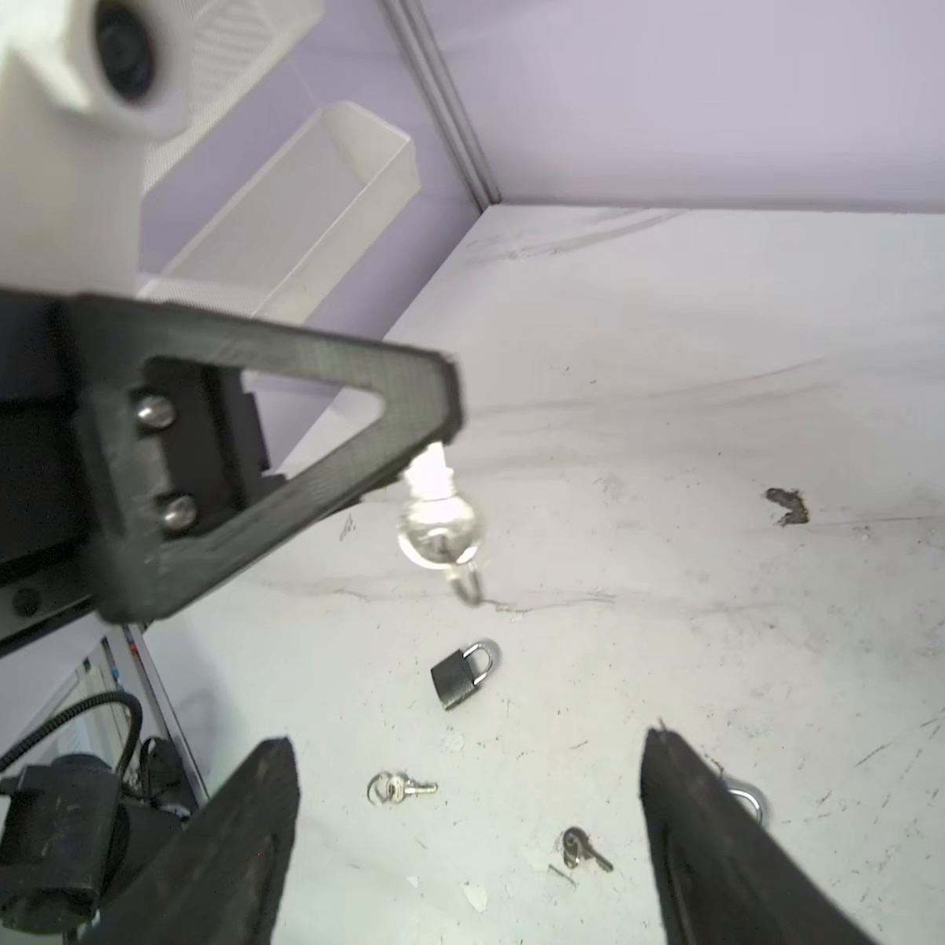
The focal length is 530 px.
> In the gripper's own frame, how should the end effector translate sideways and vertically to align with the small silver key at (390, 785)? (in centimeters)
It's 5.0 cm to the left and 28.4 cm down.
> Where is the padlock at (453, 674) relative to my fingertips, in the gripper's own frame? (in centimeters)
Measured from the fingertips in the gripper's own frame, the padlock at (453, 674) lies 0.4 cm to the left, 22.7 cm down and 22.5 cm forward.
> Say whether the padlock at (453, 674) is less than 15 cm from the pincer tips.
no
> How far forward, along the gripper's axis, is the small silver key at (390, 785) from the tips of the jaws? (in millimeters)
About 182 mm, forward only.
